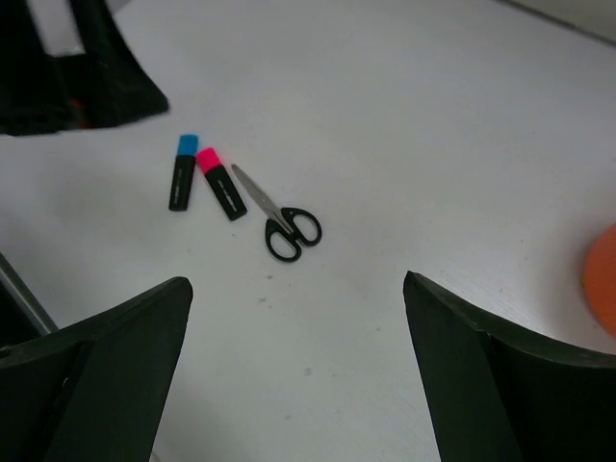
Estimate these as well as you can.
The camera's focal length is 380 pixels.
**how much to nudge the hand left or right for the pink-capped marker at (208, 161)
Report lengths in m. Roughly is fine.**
left by 0.12 m

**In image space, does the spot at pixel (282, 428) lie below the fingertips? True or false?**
true

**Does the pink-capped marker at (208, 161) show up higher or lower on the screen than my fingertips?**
higher

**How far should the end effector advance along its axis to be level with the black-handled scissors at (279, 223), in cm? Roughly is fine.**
21 cm

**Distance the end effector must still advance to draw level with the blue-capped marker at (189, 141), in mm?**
326 mm

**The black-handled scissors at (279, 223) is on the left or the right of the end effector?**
left

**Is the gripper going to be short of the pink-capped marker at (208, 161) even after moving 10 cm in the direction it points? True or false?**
true

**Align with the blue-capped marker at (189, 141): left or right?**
left

